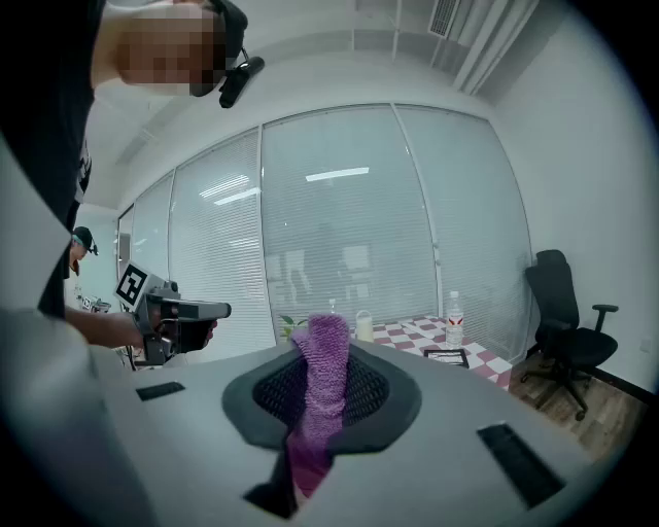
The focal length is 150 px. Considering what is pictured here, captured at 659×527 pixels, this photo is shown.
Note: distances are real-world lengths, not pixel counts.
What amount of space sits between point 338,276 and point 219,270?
872mm

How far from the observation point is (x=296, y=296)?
3.185 ft

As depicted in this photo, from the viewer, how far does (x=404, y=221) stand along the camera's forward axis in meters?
0.906

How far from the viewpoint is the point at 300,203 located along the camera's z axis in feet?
3.215

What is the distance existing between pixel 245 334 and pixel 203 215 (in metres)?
1.009

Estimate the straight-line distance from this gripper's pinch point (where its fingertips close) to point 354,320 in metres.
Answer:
0.901

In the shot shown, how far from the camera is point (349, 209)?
3.103 ft

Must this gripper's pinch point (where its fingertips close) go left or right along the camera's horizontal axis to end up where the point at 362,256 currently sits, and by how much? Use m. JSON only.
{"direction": "right", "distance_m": 0.219}

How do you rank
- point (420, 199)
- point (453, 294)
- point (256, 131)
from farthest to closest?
point (256, 131) → point (420, 199) → point (453, 294)

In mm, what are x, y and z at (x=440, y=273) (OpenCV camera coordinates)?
(705, 79, 856)

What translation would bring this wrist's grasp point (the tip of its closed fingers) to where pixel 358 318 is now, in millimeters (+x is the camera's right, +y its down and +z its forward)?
(117, 156, 430)

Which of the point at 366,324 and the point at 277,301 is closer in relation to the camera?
the point at 366,324

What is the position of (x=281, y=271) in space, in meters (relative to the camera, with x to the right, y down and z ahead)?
(-0.303, 0.068, 0.984)

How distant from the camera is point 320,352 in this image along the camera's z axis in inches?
2.85

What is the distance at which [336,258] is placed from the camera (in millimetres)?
953

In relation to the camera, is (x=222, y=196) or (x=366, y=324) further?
(x=222, y=196)

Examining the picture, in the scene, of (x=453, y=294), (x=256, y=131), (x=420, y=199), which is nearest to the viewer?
(x=453, y=294)

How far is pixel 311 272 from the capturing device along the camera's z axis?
38.05 inches

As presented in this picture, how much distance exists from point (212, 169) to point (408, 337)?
74.58 inches

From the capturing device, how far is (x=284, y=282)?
980 millimetres

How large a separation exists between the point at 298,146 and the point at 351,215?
67.7 centimetres

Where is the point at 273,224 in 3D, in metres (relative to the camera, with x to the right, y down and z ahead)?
(-0.368, -0.241, 0.996)

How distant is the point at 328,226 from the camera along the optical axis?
959 mm

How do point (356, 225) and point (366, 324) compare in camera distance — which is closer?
point (366, 324)

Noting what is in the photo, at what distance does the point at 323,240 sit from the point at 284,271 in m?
0.321

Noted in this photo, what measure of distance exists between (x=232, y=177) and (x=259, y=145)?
339 mm

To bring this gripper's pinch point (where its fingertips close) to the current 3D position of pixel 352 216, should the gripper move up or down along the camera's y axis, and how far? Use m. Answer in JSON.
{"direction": "up", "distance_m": 0.329}
